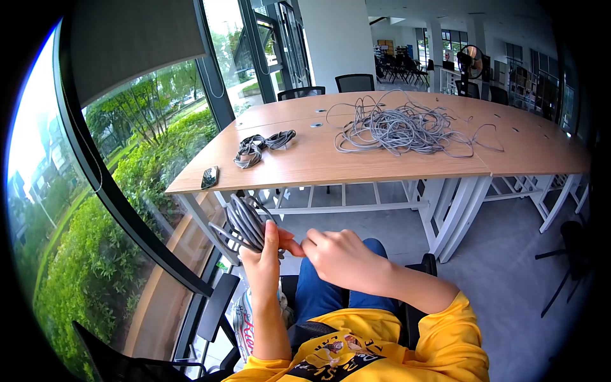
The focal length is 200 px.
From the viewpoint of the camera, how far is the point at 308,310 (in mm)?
511

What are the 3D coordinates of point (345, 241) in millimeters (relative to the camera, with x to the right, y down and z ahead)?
(47, 60, 227)

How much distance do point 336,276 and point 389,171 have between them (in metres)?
0.48

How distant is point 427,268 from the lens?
1.518 ft

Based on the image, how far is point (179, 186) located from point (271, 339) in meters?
0.79

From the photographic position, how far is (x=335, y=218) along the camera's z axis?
1.47 metres

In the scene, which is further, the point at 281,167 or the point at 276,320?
the point at 281,167

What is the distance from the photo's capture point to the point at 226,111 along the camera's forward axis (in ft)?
4.60

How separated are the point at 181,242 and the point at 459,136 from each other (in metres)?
1.85

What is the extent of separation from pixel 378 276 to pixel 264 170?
0.61 metres

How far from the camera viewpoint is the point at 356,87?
6.760 feet

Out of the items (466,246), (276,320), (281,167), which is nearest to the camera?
(276,320)

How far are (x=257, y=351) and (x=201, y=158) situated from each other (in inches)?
37.57

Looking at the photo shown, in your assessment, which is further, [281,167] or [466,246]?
[466,246]

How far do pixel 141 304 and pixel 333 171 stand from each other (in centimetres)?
139.8

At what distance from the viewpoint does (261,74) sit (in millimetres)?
2198

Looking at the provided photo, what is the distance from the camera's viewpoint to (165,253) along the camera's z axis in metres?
0.79

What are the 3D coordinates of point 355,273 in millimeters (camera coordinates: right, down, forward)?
(58, 96, 211)

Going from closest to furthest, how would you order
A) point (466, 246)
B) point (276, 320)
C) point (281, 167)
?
1. point (276, 320)
2. point (281, 167)
3. point (466, 246)

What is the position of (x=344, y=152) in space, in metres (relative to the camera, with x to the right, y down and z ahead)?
(0.143, -0.147, 0.722)

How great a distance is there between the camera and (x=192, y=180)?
767 mm

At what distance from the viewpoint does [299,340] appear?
0.35 meters
